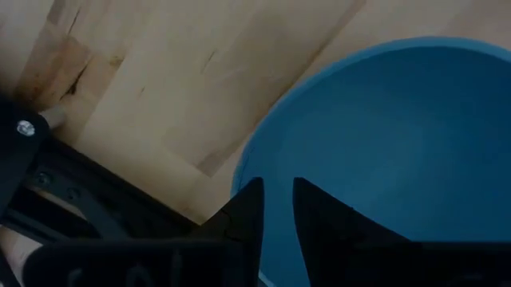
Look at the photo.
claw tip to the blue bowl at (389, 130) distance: 4in
